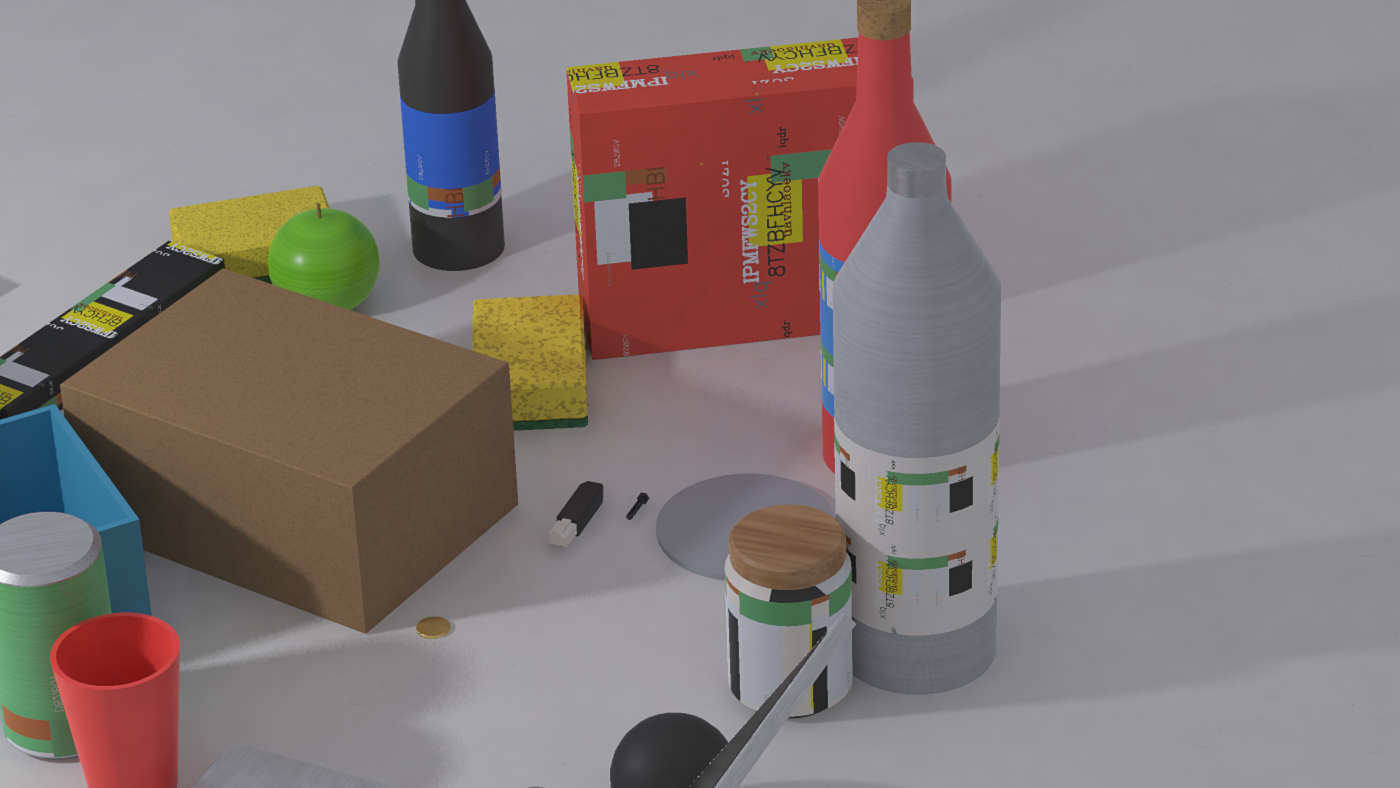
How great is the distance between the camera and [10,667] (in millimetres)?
2098

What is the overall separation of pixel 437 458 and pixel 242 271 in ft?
1.152

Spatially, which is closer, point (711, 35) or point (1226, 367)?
point (1226, 367)

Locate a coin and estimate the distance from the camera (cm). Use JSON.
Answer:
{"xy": [433, 627], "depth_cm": 221.7}

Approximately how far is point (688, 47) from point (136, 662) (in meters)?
0.848

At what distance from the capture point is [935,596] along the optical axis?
2120 millimetres

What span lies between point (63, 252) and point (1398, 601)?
910mm

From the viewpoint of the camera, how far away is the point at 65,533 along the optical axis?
2094 millimetres

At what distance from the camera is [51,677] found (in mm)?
2095

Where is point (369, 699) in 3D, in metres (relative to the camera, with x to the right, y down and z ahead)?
(-0.181, 0.167, 2.166)

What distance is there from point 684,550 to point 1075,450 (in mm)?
252

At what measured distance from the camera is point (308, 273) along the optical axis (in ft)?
8.085

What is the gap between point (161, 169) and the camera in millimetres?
2670

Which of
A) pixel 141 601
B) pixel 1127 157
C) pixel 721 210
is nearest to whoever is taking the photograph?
pixel 141 601

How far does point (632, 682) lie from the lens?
85.52 inches

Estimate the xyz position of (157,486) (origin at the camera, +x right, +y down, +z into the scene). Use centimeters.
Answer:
(-30.9, 5.3, 225.6)

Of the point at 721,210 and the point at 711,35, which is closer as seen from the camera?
the point at 721,210

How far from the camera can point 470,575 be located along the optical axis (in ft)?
7.421
